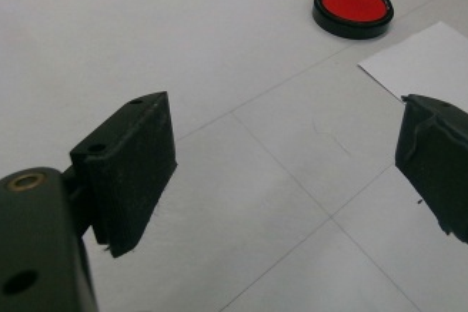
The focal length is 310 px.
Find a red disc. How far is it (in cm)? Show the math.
Pixel: (350, 2)
Edge pixels: (323, 4), (384, 4)
Apparent size = 384 − 323 = 61 px
Actual size ≈ 5.4 cm
Distance = focal length × actual size / apparent size = 310 × 5.4 / 61 = 27.4 cm
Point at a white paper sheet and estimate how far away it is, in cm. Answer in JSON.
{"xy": [435, 66], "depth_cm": 24.1}
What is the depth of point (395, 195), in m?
0.17
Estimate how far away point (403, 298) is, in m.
0.14
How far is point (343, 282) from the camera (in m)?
0.14
